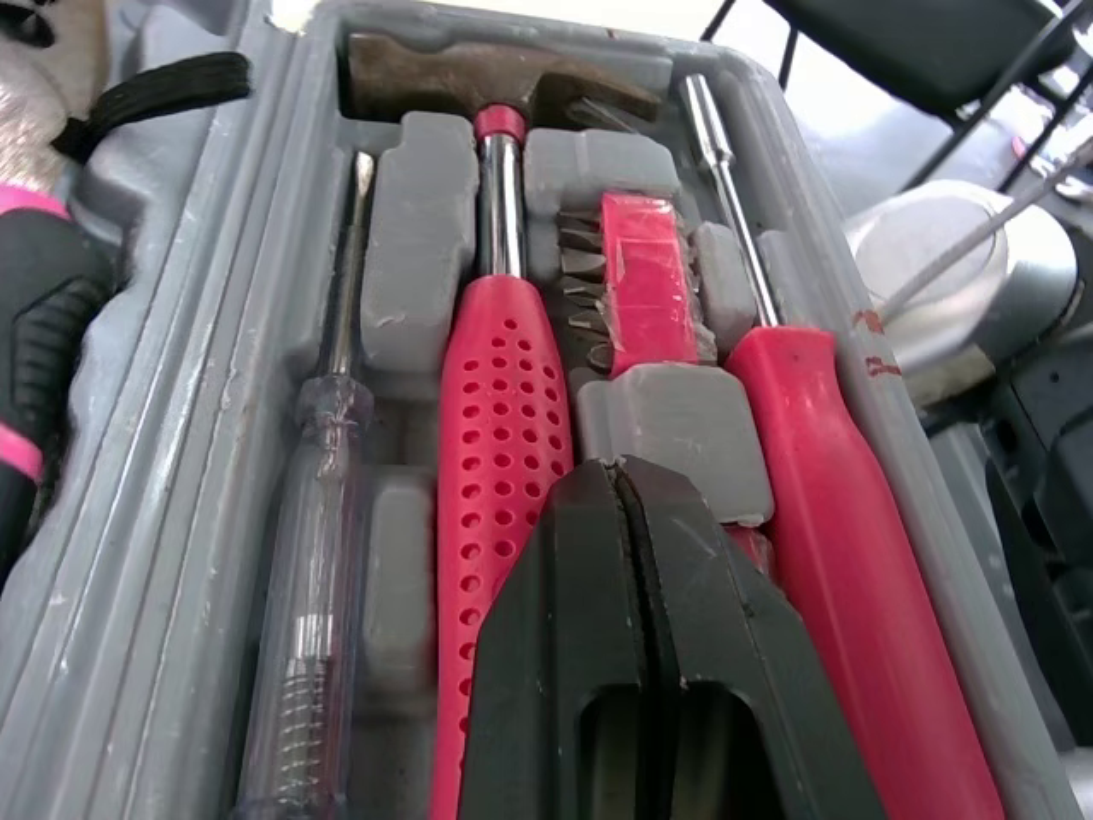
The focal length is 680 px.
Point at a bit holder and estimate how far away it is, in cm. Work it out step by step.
Position in the image: (651, 274)
Endpoints: (564, 293), (690, 272)
Size in the image = sqrt((690 - 564)^2 + (293 - 272)^2) = 128 px
True size ≈ 2.5 cm
Depth = focal length * true size / size in the image = 680 * 2.5 / 128 = 13.3 cm
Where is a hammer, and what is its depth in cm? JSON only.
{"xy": [497, 77], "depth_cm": 15.0}
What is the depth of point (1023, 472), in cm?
24.2
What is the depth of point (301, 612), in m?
0.085
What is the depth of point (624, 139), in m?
0.144
